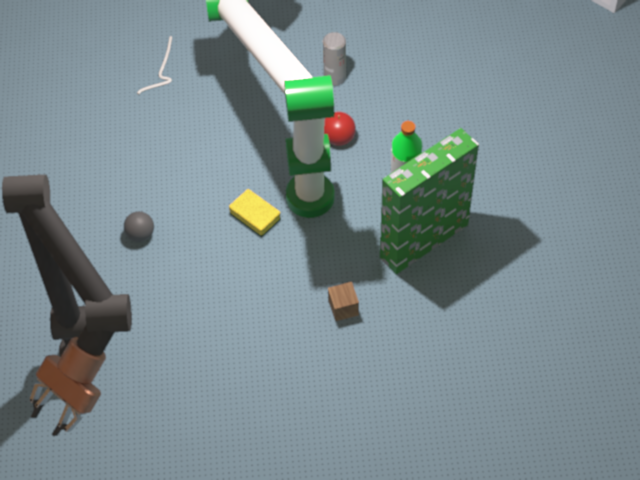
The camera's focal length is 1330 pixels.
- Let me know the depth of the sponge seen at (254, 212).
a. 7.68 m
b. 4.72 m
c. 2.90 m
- c.
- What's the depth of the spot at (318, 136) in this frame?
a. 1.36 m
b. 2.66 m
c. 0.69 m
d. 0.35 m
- b.
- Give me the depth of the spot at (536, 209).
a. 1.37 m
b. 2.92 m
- b.
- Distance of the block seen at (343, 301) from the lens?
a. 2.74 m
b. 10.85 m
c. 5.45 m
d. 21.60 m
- a.
